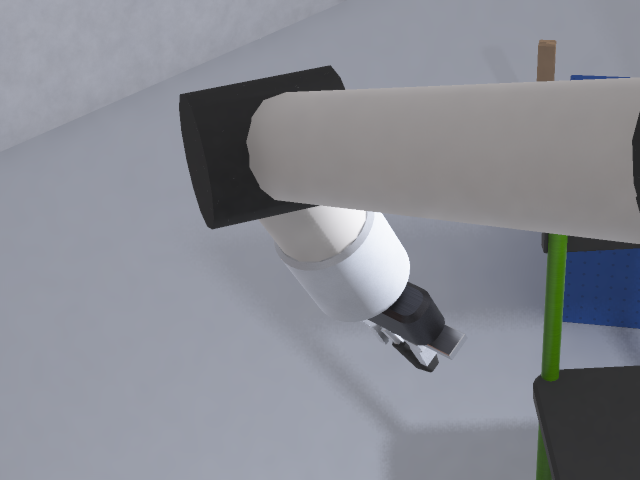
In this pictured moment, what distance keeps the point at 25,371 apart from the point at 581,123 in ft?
8.03

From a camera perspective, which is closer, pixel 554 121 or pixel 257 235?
pixel 554 121

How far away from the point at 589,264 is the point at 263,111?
2.13 metres

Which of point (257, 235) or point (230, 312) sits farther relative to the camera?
point (257, 235)

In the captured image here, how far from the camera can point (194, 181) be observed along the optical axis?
2.019 feet

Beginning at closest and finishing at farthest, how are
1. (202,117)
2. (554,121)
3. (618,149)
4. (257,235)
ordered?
1. (618,149)
2. (554,121)
3. (202,117)
4. (257,235)

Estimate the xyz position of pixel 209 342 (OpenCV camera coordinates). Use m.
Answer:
(-0.261, 0.243, 2.718)

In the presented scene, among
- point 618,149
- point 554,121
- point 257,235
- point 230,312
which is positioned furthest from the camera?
point 257,235

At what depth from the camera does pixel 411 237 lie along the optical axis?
3.04 m

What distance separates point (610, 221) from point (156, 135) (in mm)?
3342

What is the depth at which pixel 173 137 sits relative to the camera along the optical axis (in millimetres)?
3619

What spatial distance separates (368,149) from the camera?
0.47 meters

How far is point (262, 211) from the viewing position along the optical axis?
0.59 metres

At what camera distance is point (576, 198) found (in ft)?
1.23

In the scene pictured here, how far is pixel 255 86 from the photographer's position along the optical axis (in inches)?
22.91

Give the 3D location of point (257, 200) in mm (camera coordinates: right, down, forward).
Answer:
(-31, -20, 576)

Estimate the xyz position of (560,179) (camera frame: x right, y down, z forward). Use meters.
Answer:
(0.079, -0.020, 0.378)

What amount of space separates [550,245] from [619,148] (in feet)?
4.46

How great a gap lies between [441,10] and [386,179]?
400.8 cm

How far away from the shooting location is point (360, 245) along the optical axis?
636 millimetres

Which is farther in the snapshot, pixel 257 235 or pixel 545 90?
pixel 257 235

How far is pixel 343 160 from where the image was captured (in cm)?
49.0

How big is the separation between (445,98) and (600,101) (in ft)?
0.28
